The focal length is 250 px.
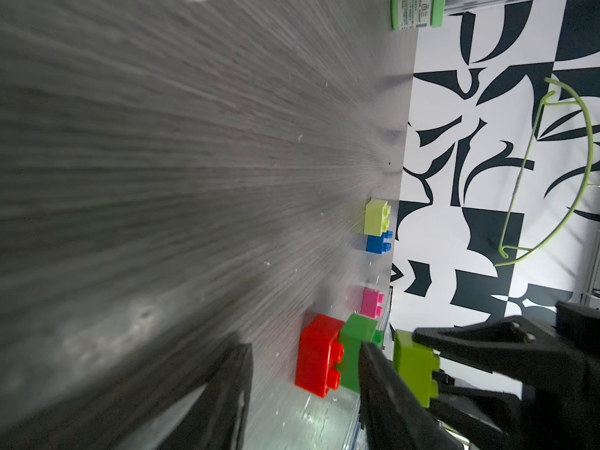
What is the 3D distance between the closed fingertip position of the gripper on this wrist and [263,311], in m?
0.024

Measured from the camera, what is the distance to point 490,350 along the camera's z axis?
145mm

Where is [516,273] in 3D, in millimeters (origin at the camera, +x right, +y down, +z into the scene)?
(554, 116, 644)

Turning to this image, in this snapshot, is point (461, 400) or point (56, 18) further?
point (461, 400)

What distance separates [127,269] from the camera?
55mm

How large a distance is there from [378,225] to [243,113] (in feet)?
0.735

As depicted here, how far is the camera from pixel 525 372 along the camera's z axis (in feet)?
0.443

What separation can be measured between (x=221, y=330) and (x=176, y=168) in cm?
5.3

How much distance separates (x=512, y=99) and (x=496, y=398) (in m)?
0.676

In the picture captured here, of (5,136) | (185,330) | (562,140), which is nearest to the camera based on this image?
(5,136)

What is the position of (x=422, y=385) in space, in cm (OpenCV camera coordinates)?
(7.5, 9.2, 15.7)

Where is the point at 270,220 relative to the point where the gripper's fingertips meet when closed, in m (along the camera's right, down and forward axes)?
(-0.012, -0.049, 0.008)

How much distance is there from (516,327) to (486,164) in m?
0.604

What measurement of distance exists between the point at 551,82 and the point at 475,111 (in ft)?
0.478

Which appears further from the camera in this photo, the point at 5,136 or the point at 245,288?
the point at 245,288

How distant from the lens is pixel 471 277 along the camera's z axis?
689 mm

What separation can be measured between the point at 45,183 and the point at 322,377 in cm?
14.6

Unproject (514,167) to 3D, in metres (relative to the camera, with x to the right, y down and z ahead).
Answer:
(0.522, -0.131, 0.606)

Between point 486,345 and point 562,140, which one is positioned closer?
point 486,345

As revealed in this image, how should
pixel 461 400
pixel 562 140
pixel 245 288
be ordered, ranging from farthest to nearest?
pixel 562 140, pixel 461 400, pixel 245 288

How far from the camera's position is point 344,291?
0.789ft

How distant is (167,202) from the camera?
0.061 m

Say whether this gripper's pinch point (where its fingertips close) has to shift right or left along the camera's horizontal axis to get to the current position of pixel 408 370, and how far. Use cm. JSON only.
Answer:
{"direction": "right", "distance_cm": 6.7}

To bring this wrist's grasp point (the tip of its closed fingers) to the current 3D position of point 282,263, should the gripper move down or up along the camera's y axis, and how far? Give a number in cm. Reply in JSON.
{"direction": "up", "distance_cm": 3.0}

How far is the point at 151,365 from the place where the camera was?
0.208ft

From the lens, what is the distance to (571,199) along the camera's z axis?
574mm

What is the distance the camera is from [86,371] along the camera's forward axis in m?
0.050
